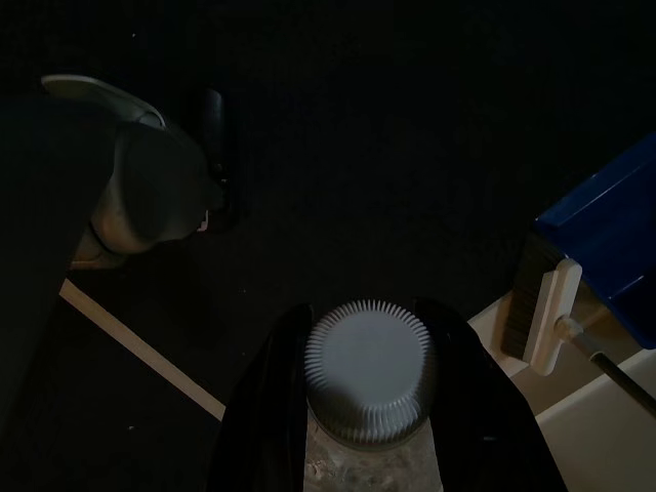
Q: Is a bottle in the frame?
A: yes
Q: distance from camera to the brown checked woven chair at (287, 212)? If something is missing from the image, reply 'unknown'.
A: unknown
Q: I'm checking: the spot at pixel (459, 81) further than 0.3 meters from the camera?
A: yes
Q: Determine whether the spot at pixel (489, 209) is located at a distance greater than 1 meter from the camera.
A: no
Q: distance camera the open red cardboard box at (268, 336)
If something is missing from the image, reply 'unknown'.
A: unknown
